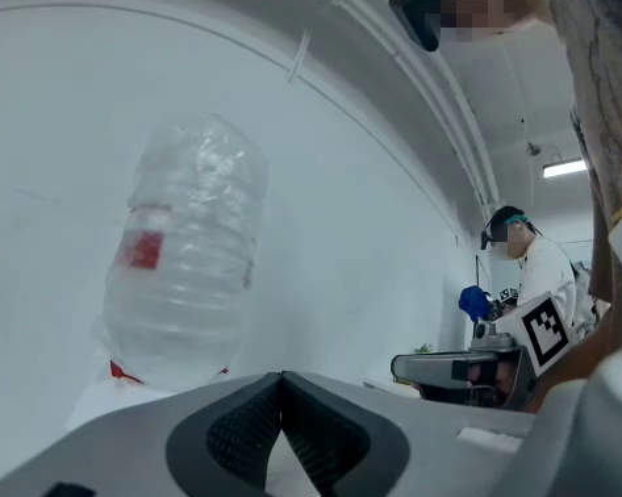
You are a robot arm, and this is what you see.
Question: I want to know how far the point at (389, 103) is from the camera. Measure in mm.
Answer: 1658 mm

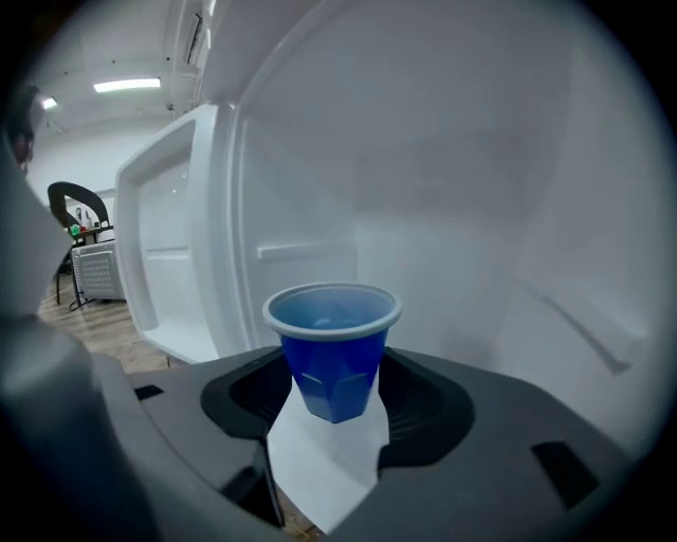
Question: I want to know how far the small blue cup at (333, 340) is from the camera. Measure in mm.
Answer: 60 mm

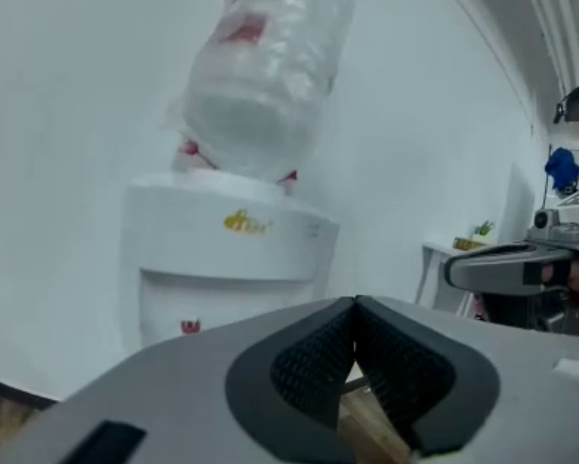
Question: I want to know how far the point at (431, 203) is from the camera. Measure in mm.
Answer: 879 mm

